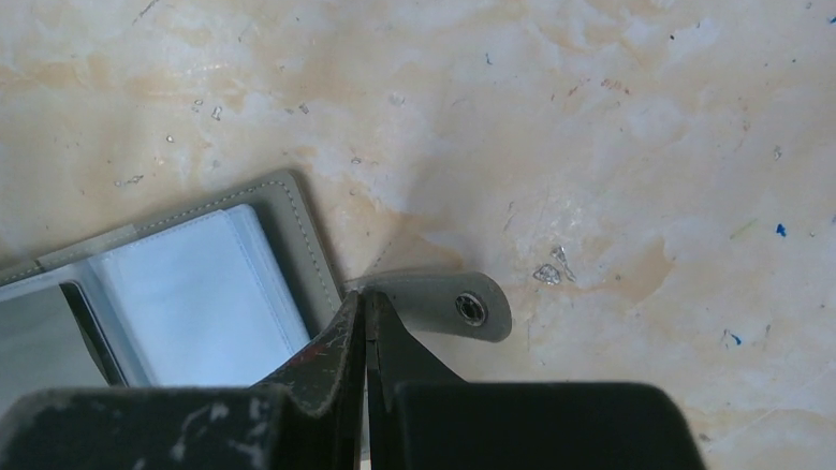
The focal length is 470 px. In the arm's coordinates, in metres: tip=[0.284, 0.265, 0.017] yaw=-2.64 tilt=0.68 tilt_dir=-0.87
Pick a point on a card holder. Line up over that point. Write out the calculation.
Card holder: at (194, 297)
Spot straight below the gripper: (370, 296)
Offset right in the picture ≈ -0.061 m
Offset up in the picture ≈ -0.003 m
Picture right, in the arm's axes = (cos(yaw), sin(yaw)) = (cos(-2.64), sin(-2.64)) = (-0.877, -0.481)
Picture up, in the arm's axes = (-sin(yaw), cos(yaw)) = (0.481, -0.877)
Move = offset right * picture right + offset up * picture up = -0.061 * (-0.877, -0.481) + (-0.003) * (0.481, -0.877) = (0.052, 0.032) m
Target = tip + move = (0.284, 0.265) + (0.052, 0.032) = (0.336, 0.297) m
Distance to move = sqrt(0.052^2 + 0.032^2) = 0.061 m
Lined up already (within 0.02 m)? 0.061 >= 0.02, so no
